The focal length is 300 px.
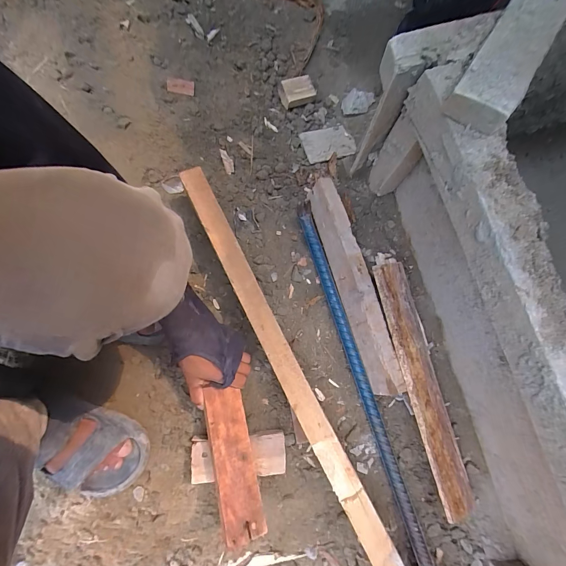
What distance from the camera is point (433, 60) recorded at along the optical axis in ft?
1.253

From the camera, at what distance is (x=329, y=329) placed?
58.2cm

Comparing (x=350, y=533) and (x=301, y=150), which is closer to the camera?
(x=350, y=533)

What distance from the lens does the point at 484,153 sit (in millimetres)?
343

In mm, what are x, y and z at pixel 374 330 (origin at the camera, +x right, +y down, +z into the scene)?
(157, 81, 523)

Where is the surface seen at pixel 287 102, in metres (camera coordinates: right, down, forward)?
(0.012, -0.454, 0.766)

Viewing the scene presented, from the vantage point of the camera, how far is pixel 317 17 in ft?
2.996

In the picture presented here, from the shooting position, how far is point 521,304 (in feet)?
1.036

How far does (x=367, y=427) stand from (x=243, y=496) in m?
0.237

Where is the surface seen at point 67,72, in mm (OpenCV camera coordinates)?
(-450, -439, 637)

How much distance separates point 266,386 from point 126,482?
256mm

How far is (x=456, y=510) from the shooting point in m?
0.476

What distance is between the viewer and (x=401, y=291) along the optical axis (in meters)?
0.538

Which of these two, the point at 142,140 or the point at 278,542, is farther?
the point at 142,140

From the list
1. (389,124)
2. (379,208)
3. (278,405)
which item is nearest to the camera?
(389,124)

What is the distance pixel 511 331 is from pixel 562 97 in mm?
445

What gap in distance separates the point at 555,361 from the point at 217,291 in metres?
0.484

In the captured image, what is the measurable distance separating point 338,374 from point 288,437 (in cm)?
13.8

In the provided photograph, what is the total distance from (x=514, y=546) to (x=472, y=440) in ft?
0.520

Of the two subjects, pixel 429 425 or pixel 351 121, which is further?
pixel 351 121

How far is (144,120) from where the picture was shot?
0.648 meters

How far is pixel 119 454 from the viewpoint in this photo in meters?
0.476

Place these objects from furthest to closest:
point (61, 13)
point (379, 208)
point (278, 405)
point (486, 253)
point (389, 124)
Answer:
point (61, 13) → point (379, 208) → point (278, 405) → point (389, 124) → point (486, 253)
